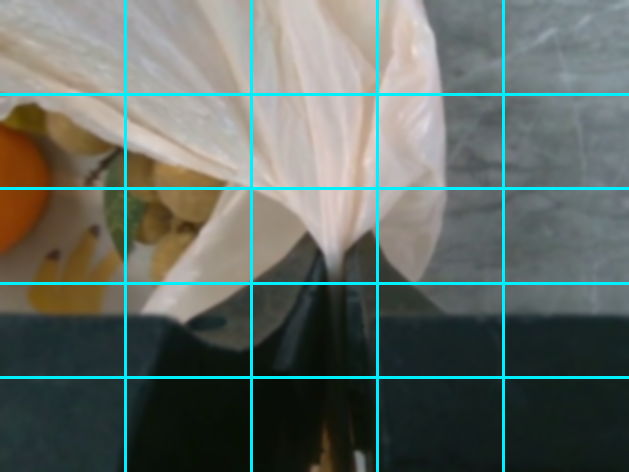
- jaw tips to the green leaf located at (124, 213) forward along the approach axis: 5.0cm
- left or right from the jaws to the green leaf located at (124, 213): Left
